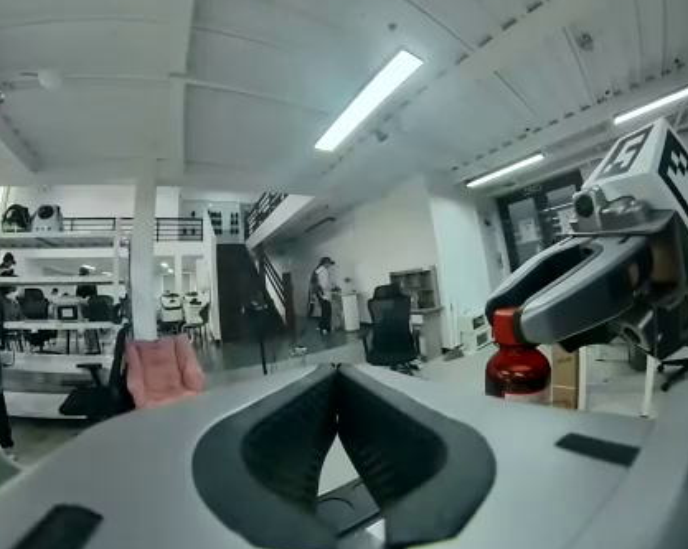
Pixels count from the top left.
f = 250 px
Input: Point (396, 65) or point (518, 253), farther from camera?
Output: point (518, 253)
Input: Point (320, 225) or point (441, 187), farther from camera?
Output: point (320, 225)
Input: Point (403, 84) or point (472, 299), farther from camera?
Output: point (472, 299)
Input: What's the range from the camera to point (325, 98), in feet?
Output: 6.3
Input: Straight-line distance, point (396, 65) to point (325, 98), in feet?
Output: 3.1
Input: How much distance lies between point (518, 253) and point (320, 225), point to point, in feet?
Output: 14.4
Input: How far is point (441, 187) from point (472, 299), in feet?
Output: 6.3
